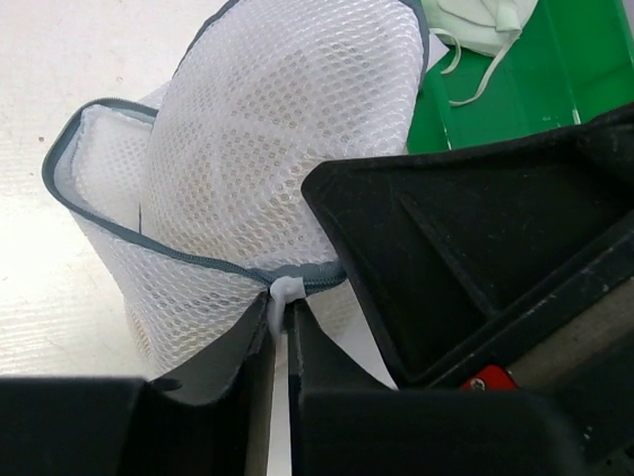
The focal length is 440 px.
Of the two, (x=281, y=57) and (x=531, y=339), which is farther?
(x=281, y=57)

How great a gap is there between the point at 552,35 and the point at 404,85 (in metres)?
0.415

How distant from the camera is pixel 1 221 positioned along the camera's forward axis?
9.90 inches

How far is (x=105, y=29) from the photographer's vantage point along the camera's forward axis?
29.2cm

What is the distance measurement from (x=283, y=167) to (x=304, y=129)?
0.015m

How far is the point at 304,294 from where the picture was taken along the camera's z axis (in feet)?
0.471

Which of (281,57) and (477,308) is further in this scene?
(281,57)

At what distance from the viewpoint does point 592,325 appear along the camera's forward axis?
67 millimetres

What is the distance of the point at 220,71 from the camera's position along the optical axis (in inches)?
7.00

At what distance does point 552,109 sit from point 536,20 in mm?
93

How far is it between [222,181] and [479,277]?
10.0cm

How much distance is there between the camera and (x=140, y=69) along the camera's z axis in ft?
0.975

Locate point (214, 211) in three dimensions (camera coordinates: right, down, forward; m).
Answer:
(-0.038, -0.009, 0.161)

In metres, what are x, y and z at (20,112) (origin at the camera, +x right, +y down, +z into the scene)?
(-0.182, -0.077, 0.264)

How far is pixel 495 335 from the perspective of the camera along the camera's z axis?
77 millimetres

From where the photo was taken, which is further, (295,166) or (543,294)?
(295,166)

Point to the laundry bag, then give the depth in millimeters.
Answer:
[267,121], 157 millimeters

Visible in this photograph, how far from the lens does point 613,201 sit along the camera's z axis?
8.8 centimetres
